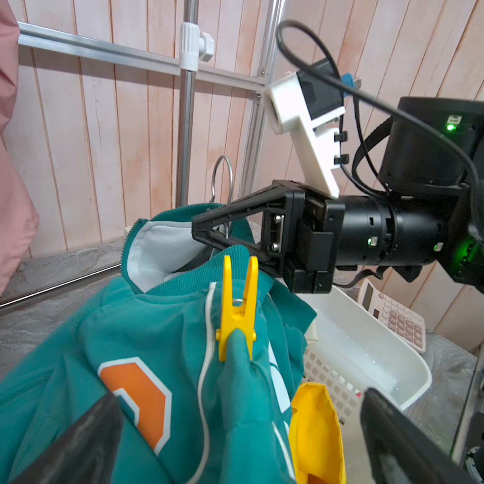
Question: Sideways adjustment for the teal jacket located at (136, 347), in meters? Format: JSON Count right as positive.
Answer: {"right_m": -0.07}

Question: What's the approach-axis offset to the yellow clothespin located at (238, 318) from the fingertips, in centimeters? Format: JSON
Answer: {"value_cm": 5}

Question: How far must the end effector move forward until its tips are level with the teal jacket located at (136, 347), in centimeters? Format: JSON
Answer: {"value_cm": 7}

